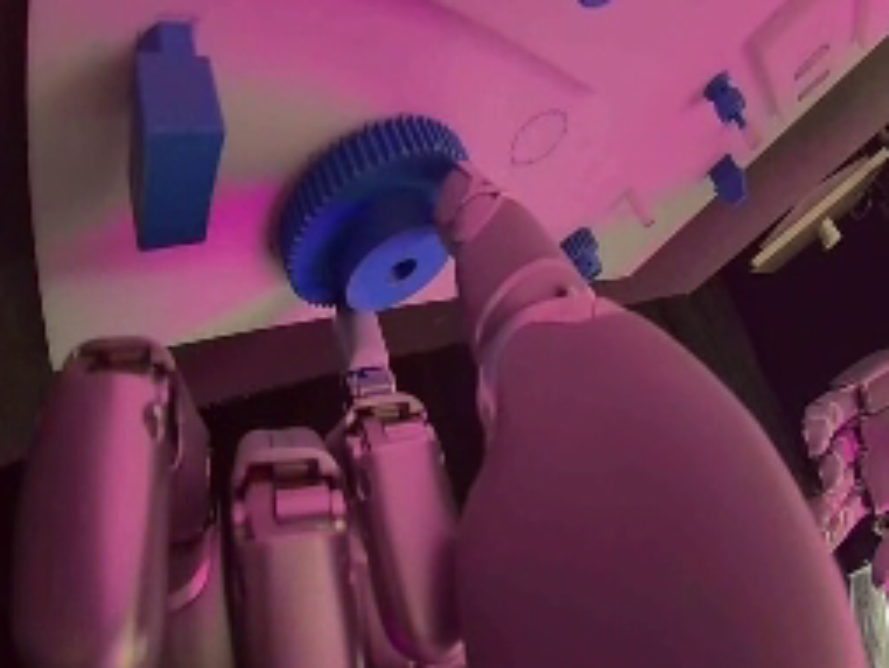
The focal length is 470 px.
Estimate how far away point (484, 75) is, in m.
0.118
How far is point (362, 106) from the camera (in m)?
0.104
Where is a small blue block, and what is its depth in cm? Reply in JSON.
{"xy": [176, 131], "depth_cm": 5.5}
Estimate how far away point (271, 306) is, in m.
0.150
